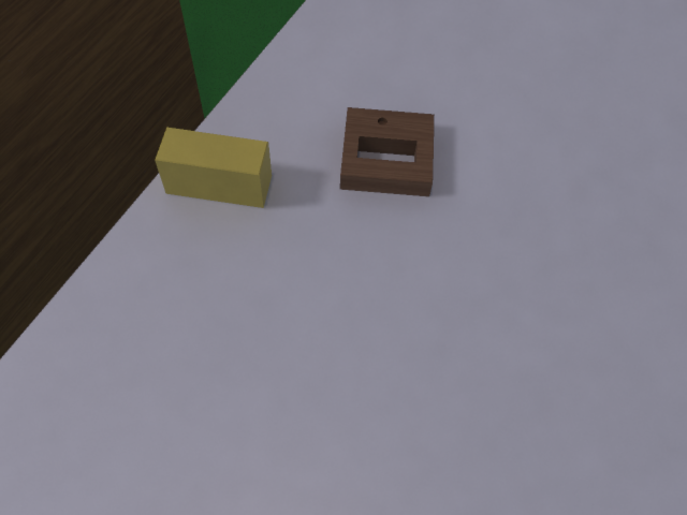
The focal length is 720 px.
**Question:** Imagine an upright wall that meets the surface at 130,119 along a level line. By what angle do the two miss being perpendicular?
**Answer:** 90°.

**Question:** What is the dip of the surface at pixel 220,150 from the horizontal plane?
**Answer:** 0°.

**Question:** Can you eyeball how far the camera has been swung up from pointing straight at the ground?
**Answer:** 30°.

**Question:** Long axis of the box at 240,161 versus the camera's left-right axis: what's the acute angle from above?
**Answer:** 9°.

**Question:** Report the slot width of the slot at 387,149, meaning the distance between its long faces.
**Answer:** 2.2 centimetres.

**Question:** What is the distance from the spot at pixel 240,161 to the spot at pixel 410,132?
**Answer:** 14.5 centimetres.

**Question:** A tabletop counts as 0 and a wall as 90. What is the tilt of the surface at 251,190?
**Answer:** 90°.

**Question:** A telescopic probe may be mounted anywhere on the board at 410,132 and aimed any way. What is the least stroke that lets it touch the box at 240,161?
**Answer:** 5.6 centimetres.

